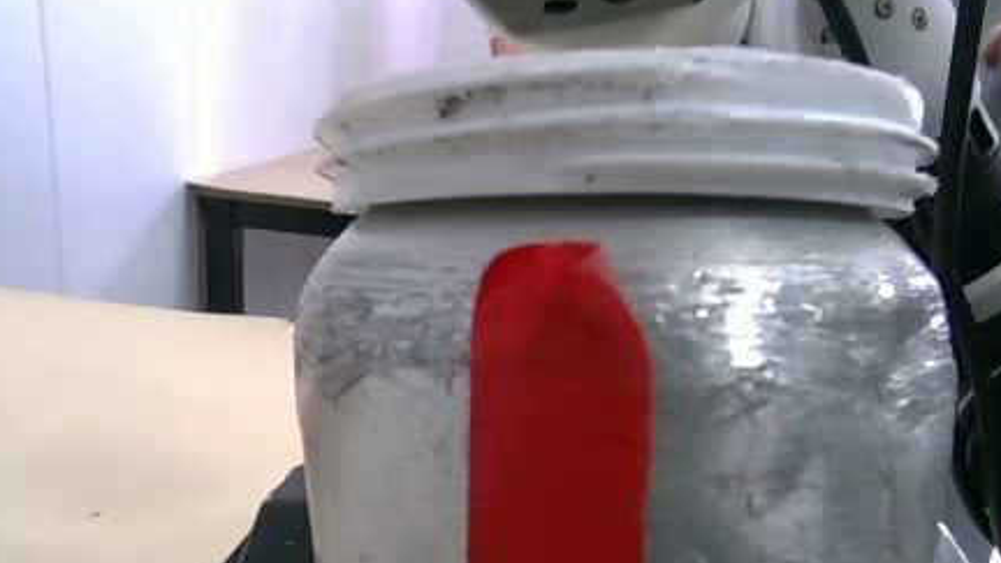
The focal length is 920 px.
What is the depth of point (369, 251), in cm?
6.3
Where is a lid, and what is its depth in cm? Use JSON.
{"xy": [721, 123], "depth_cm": 5.7}
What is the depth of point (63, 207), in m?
0.918
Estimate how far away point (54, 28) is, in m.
0.869
